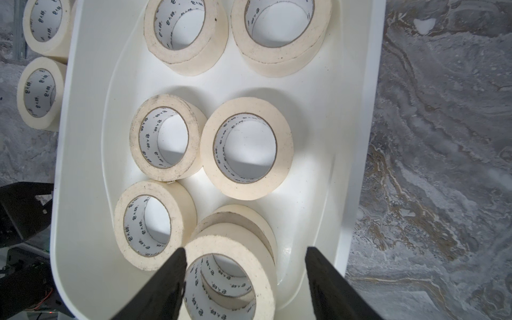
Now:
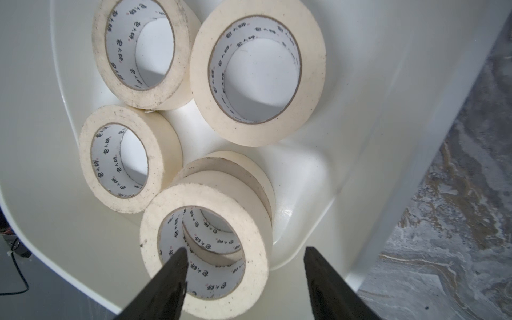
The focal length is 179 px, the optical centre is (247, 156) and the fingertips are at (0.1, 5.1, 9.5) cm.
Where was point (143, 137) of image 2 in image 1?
[166, 203]
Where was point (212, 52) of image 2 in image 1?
[215, 137]
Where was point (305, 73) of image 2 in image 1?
[279, 145]
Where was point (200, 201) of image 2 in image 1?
[215, 249]
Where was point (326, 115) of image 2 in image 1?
[302, 168]
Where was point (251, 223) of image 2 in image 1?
[256, 261]
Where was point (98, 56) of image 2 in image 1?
[133, 148]
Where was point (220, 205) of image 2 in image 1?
[231, 249]
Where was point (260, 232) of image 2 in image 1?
[263, 267]
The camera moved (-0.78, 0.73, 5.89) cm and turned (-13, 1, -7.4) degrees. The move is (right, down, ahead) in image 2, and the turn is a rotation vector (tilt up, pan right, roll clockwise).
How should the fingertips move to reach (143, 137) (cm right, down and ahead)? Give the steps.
Match in image 1: (166, 203)
Lens distortion: small
With the camera's turn undone = (166, 203) rotated by (13, -1, 7.4) degrees = (162, 151)
Parallax in x = 162 - 143 = 19 px
Pixels from centre = 162 - 247 = -85 px
Depth = (focal length · move right - pixels from centre · move ahead) / parallax = (179 · (-0.78) - (-85) · 5.89) / 19 = (-139.62 - (-500.65)) / 19 = 361.03 / 19 = 19.0 cm
Right of the camera = (x - centre x) · depth / focal length = (143 - 247) · 19.0 / 179 = -11.0 cm
Down from the camera = (y - centre y) · depth / focal length = (137 - 156) · 19.0 / 179 = -2.0 cm
From the fingertips = (right, down, depth) - fingertips = (-11.0, -2.0, 19.0) - (0.1, 5.1, 9.5) = (-11.1, -7.1, 9.5) cm
Would the fingertips close on that exact spot? no
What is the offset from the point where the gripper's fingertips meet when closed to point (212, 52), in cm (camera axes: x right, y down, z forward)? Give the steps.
Match in image 1: (215, 137)
Lens distortion: small, but non-square pixels can throw off triangulation
Estimated depth ≈ 15.6 cm
Right of the camera ≈ -3.0 cm
Down from the camera ≈ -8.4 cm
From the fingertips = (right, down, depth) - fingertips = (-3.0, -8.4, 15.6) - (0.1, 5.1, 9.5) = (-3.1, -13.5, 6.1) cm
Would the fingertips close on that exact spot? no
